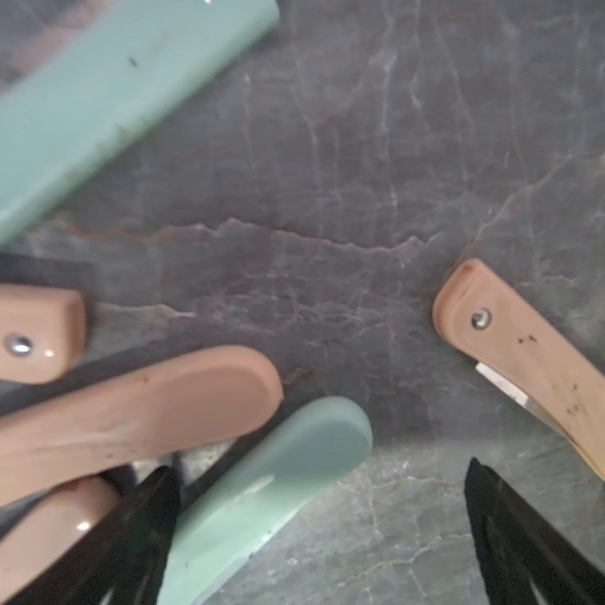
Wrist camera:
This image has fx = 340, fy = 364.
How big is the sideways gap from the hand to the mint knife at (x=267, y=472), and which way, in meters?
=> left 0.014 m
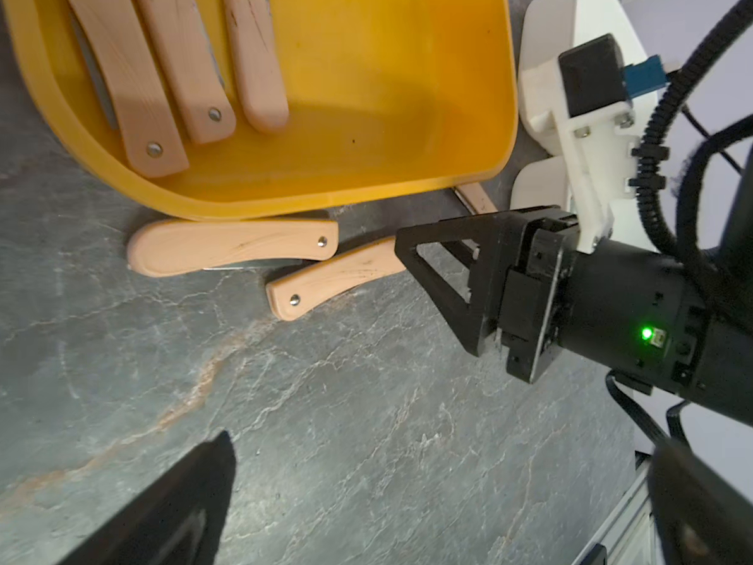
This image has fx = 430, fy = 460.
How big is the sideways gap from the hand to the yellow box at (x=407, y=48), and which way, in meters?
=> left 0.013 m
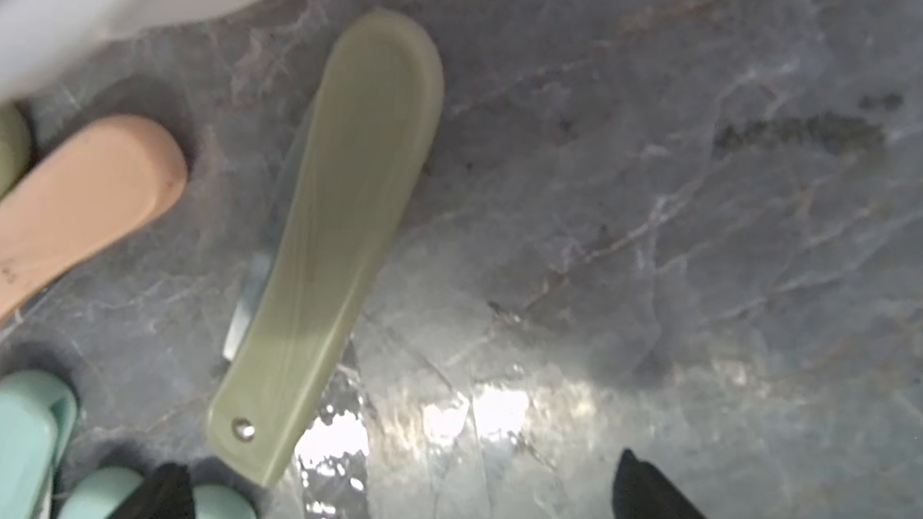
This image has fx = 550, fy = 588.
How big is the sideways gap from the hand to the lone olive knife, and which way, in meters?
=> left 0.014 m
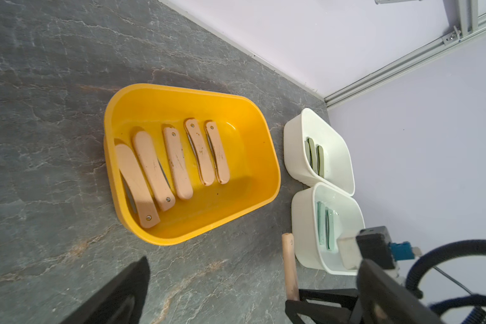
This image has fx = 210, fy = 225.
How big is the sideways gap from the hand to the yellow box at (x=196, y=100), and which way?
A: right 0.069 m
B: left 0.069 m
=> B
